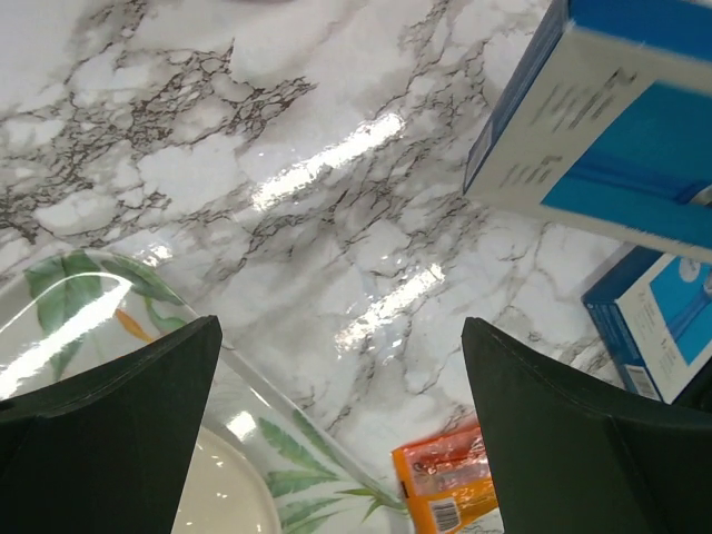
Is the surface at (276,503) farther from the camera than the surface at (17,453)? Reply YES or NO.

YES.

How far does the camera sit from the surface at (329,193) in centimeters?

29.8

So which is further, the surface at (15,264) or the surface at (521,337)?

surface at (521,337)

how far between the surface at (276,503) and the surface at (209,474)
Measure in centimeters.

5.2

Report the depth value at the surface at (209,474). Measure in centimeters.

25.7

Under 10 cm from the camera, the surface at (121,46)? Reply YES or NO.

NO.

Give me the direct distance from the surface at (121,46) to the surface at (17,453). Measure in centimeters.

26.2

